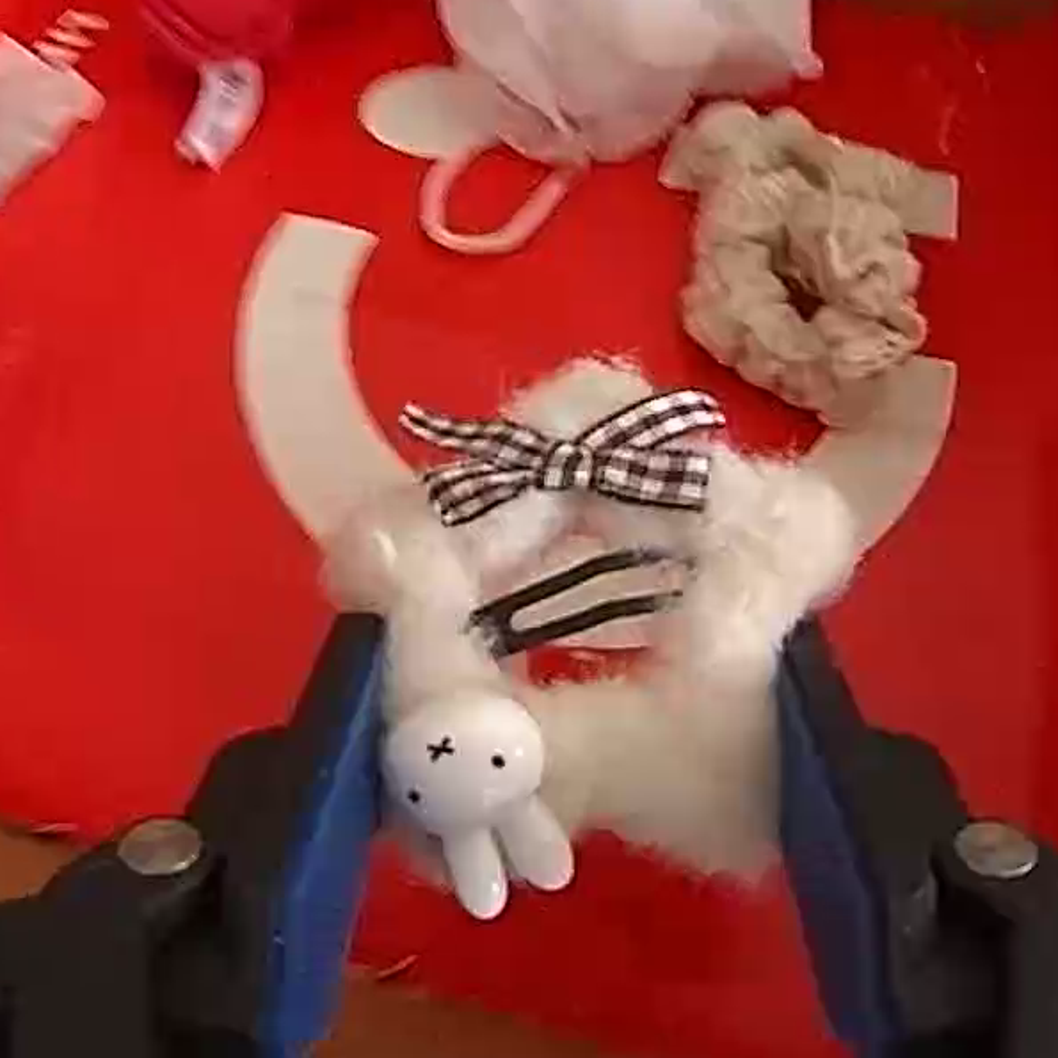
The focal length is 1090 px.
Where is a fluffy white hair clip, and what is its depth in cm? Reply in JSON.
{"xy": [504, 767], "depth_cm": 10.0}
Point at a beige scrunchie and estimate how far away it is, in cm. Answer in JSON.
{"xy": [801, 214], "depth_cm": 19.1}
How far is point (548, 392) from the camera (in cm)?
13.0
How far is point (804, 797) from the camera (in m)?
0.095
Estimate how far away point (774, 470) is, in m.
0.120
